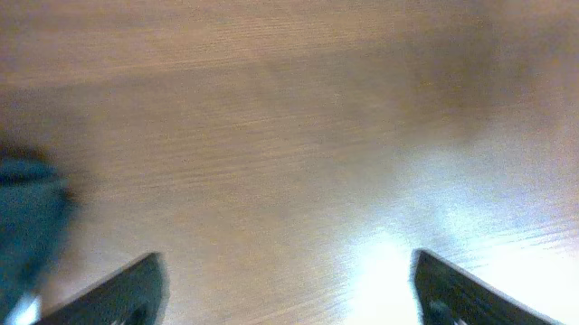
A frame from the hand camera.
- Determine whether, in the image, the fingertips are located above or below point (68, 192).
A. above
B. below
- B. below
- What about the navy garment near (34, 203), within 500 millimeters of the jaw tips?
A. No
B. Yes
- B. Yes
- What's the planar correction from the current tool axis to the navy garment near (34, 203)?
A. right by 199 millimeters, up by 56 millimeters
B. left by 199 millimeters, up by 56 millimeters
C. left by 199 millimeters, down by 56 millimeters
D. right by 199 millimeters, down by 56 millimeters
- C. left by 199 millimeters, down by 56 millimeters
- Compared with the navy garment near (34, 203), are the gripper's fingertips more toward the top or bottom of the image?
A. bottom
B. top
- A. bottom
